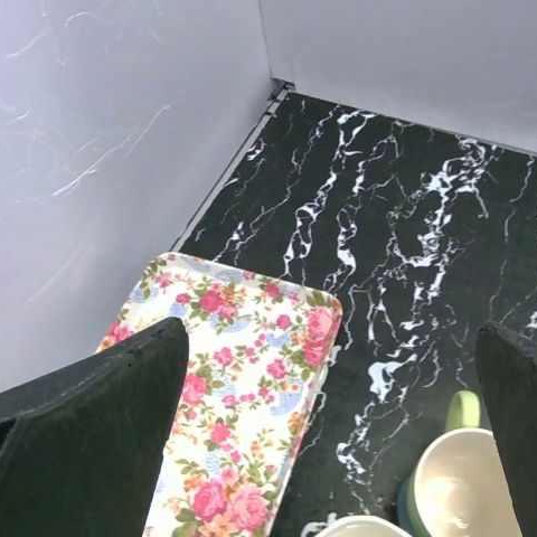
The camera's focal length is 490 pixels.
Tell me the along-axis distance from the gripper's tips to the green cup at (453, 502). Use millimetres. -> About 26 mm.
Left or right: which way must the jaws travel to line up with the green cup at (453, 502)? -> Right.
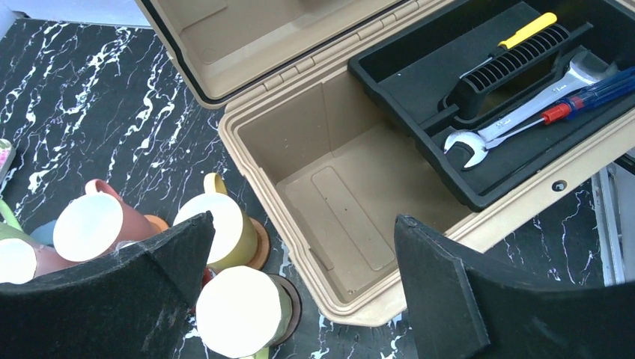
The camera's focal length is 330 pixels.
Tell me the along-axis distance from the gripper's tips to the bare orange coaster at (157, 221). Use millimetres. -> About 183 mm.
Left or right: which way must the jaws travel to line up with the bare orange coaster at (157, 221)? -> Left.
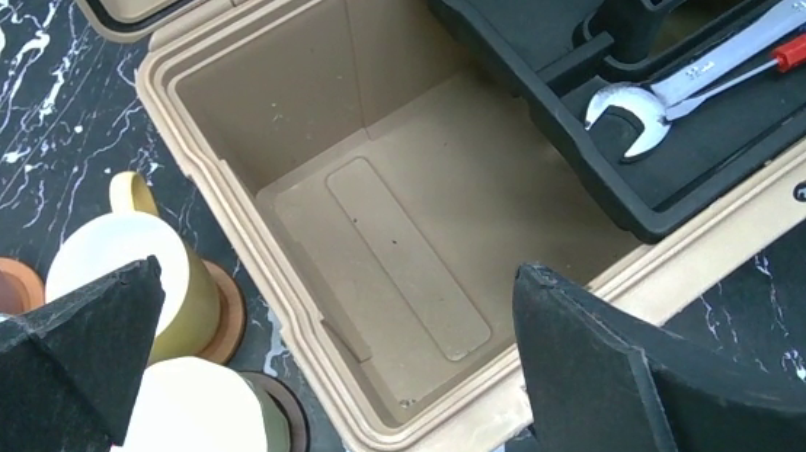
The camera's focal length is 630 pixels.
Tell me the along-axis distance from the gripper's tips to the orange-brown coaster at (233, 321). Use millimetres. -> About 134 mm.
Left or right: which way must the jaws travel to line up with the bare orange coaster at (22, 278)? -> Left.
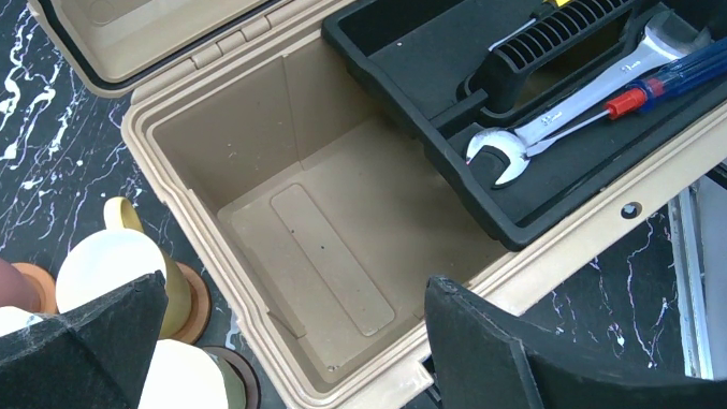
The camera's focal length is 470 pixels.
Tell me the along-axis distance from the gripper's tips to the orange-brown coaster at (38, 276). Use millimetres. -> About 170 mm.
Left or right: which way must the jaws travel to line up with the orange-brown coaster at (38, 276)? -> Left.
